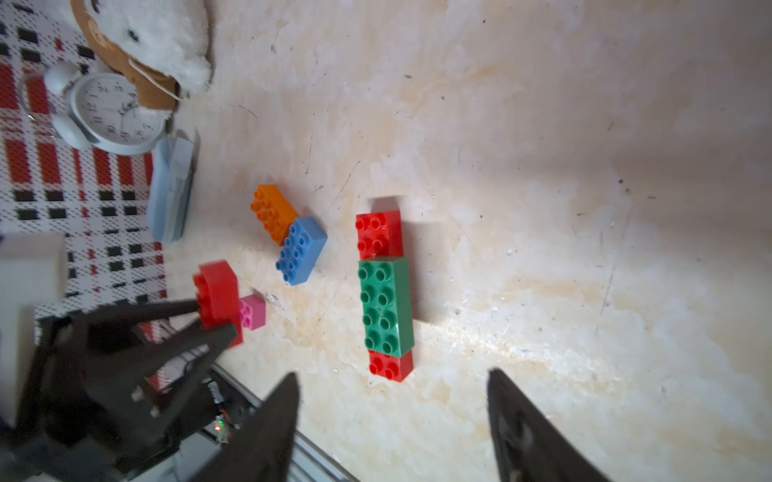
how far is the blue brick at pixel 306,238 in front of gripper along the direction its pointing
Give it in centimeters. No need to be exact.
17 cm
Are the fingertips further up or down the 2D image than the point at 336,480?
up
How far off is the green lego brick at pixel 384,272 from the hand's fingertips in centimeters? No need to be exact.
9 cm
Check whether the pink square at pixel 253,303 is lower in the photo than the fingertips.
no
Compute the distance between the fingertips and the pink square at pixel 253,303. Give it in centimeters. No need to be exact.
32 cm
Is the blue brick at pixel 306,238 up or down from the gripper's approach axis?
down
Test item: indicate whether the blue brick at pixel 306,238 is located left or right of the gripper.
left
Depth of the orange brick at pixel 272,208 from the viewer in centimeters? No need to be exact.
30 cm
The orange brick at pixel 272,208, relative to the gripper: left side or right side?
left
